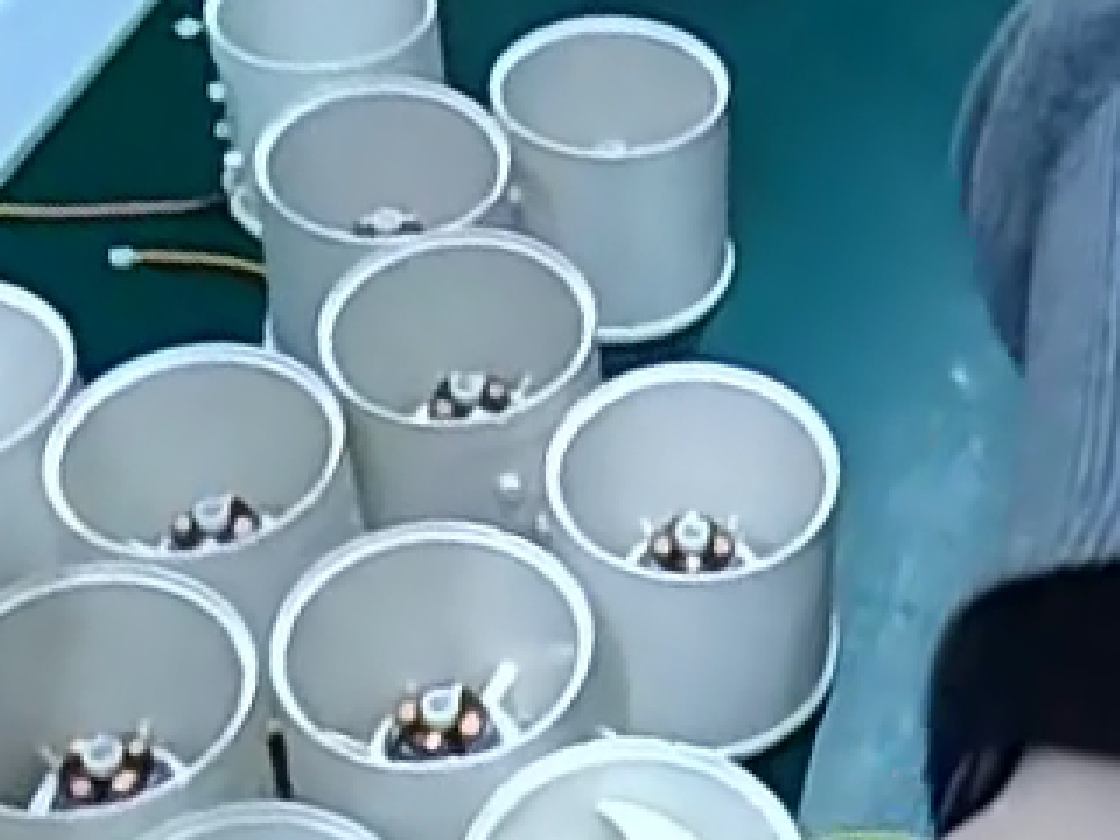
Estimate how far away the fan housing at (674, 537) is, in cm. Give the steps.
Edges: (691, 361), (691, 745)
Real span ≈ 7.0 cm
Apparent span = 745 − 361 = 384 px
Focal length ≈ 2030 px
Depth = focal length × real span / apparent span = 2030 × 7.0 / 384 = 37.0 cm
